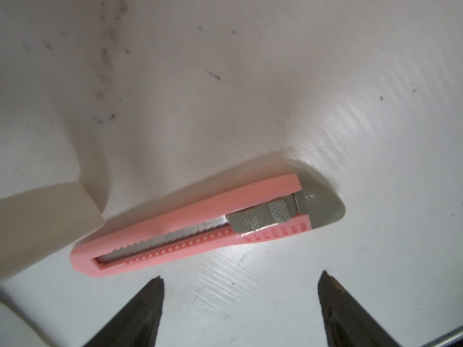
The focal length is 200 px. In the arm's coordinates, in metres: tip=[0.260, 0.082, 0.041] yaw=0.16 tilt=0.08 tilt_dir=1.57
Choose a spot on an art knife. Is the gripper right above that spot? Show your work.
Art knife: pixel (195, 230)
Where the gripper would land: (238, 240)
Gap right in the picture: about -0.024 m
Gap up in the picture: about 0.013 m
Picture right, in the arm's axes = (cos(yaw), sin(yaw)) = (cos(0.16), sin(0.16)) = (0.987, 0.159)
Picture up, in the arm's axes = (-sin(yaw), cos(yaw)) = (-0.159, 0.987)
Move = gap right * picture right + gap up * picture up = -0.024 * (0.987, 0.159) + 0.013 * (-0.159, 0.987) = (-0.026, 0.009) m
Target = tip + move = (0.260, 0.082) + (-0.026, 0.009) = (0.234, 0.091) m
Length of the move = sqrt((-0.026)^2 + 0.009^2) = 0.028 m
Lined up (within 0.02 m)? 0.028 >= 0.02, so no
